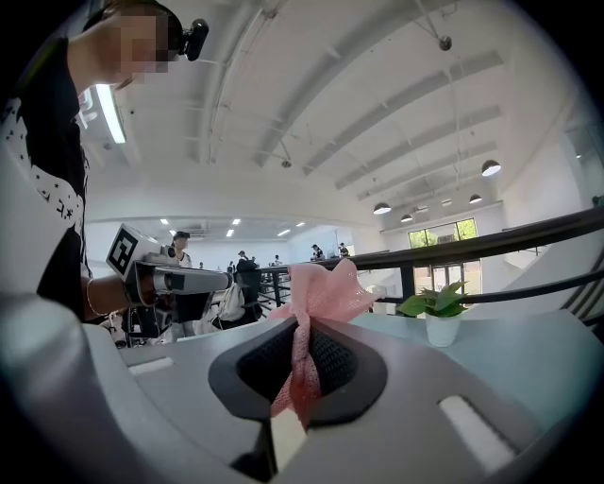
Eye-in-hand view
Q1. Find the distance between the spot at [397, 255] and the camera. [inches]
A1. Approximately 23.2in

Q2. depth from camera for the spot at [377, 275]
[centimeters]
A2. Approximately 553.0cm

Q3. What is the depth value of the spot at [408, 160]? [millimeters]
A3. Approximately 3235mm

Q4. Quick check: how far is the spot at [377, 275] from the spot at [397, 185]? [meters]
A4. Approximately 3.619m

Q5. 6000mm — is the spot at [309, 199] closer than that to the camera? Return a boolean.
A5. True

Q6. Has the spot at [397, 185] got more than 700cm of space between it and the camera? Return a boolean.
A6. False

